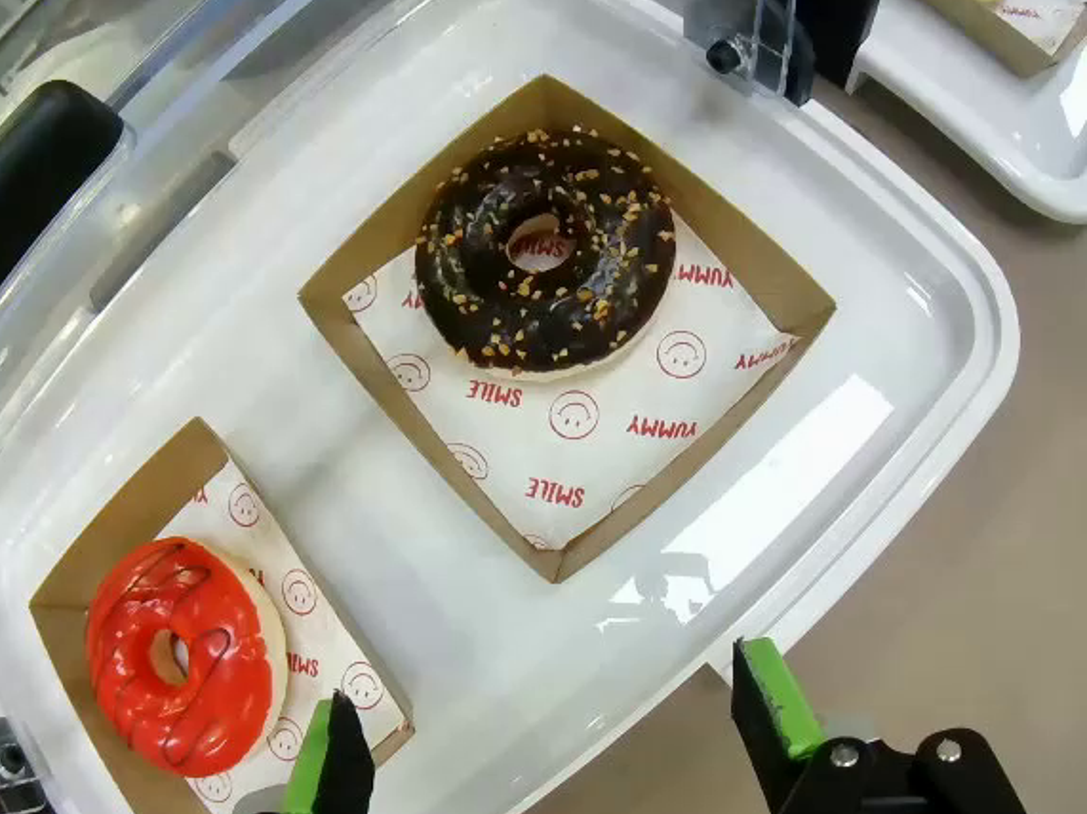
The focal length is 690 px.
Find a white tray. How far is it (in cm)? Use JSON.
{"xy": [526, 674], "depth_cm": 23.4}
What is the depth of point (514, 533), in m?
0.23
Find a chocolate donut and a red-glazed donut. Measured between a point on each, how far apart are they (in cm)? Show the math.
Chocolate donut: pixel (509, 318), depth ≈ 22.0 cm
Red-glazed donut: pixel (197, 727), depth ≈ 22.9 cm
Difference in the image plane ≈ 18.5 cm
Depth difference = 22.9 − 22.0 = 0.9 cm
Distance = √(difference in the image plane² + depth difference²) = √(18.5² + 0.9²) = 18.5 cm
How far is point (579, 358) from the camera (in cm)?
22.0
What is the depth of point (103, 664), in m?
0.24
